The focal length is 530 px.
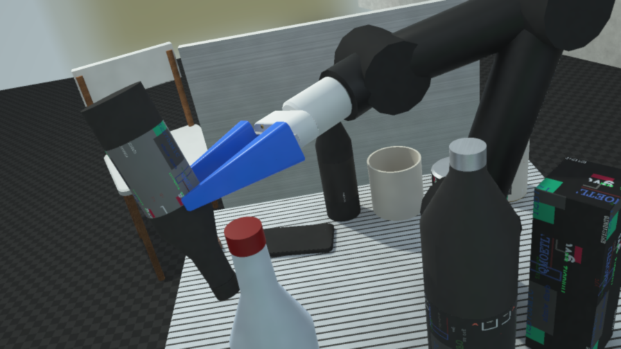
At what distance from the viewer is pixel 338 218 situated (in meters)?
0.914

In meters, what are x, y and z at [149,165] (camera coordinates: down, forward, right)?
(-0.008, 0.481, -0.145)

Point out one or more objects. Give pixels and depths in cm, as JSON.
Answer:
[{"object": "box", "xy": [574, 257], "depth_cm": 52.9}, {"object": "bottle", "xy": [470, 256], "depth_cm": 45.0}]

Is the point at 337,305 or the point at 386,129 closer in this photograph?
the point at 337,305

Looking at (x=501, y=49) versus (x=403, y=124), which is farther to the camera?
(x=403, y=124)

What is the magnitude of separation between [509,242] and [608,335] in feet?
0.886

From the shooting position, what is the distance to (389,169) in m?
0.941

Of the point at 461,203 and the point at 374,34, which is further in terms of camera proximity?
the point at 374,34

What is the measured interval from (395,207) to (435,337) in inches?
14.42

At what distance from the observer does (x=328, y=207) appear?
0.917 m

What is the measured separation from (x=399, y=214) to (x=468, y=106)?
0.495 metres

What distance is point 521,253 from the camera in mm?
776

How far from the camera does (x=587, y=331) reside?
1.838ft

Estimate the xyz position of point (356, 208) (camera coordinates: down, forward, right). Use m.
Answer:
(0.059, 0.915, 0.079)

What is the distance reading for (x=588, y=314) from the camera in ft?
1.801

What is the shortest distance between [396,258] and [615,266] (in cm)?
32.1

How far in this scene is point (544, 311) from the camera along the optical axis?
1.938 ft

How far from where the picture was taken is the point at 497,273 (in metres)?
0.461
